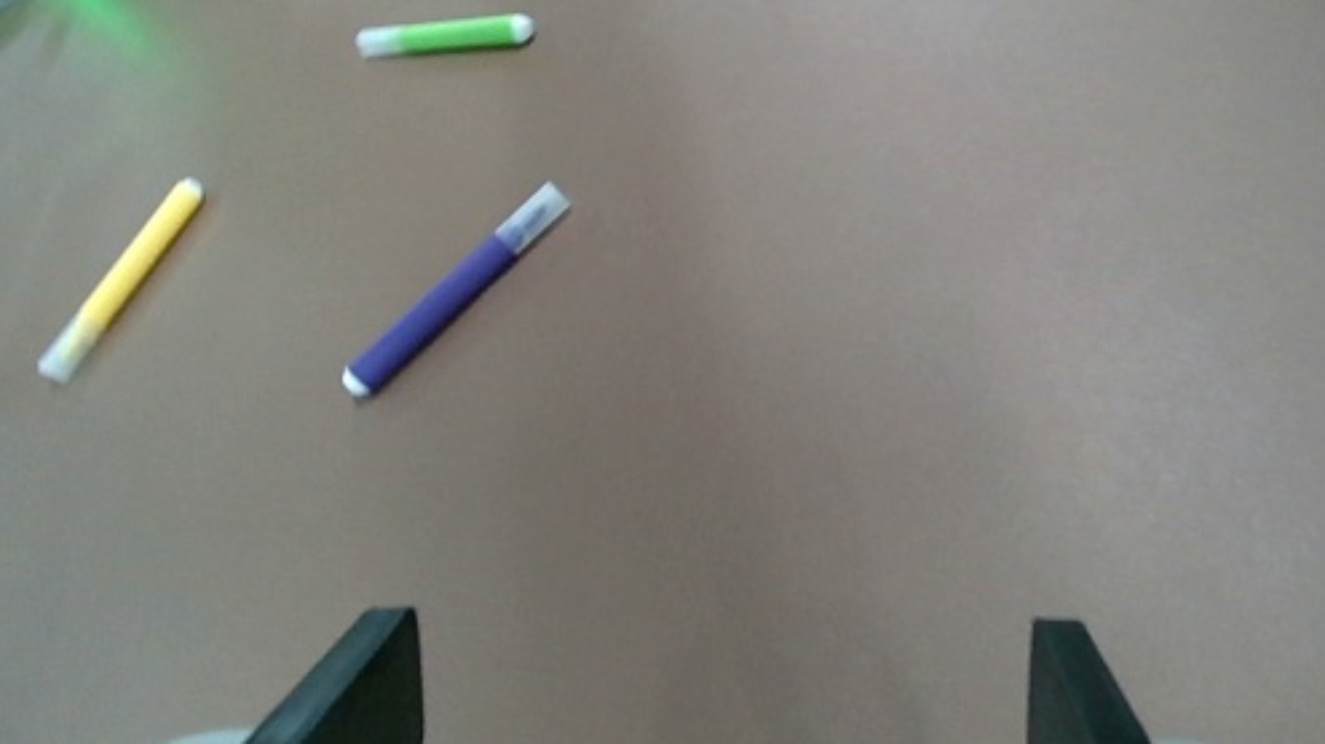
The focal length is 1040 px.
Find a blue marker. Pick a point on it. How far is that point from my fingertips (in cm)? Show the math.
Where the fingertips would meet: pixel (735, 641), depth ≈ 16.4 cm
Blue marker: pixel (496, 252), depth ≈ 48.9 cm
Forward = object depth - fingertip depth = 48.9 - 16.4 = 32.5 cm
Right of the fingertips ≈ -13.4 cm
Down from the fingertips ≈ -6.5 cm
Distance = √(forward² + right² + down²) = √(32.5² + (-13.4)² + (-6.5)²) = 35.7 cm
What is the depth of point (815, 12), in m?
0.519
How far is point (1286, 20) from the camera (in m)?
0.411
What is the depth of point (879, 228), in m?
0.426
